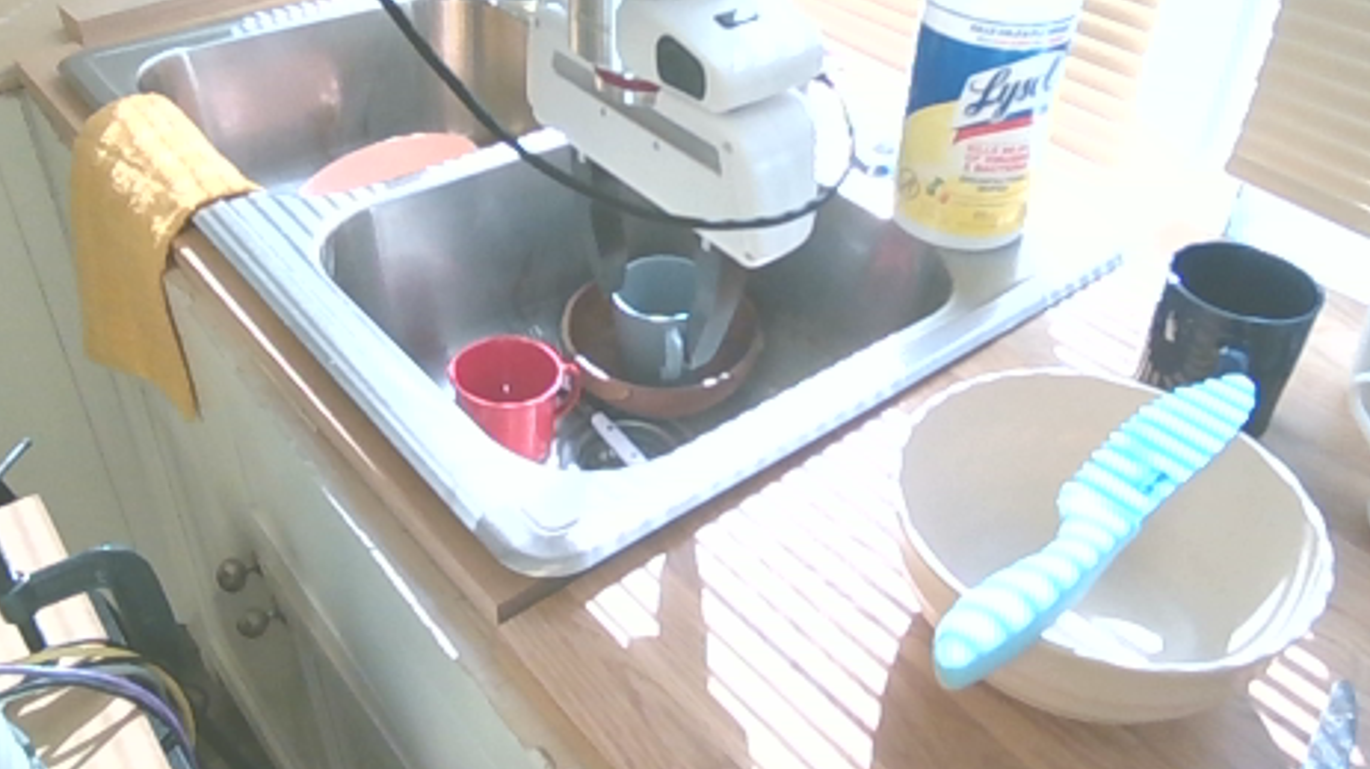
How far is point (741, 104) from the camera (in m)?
0.498
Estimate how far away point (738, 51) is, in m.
0.500
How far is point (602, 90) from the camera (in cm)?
59.8
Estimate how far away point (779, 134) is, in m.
0.513
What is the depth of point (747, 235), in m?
0.529
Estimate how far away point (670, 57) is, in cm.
50.6
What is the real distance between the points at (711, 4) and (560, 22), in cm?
11.4
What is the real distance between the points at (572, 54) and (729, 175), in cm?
13.6
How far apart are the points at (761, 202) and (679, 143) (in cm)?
6.1
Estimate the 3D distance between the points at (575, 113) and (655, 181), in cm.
7.3
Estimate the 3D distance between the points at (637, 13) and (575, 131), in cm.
12.9
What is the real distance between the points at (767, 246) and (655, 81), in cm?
9.1
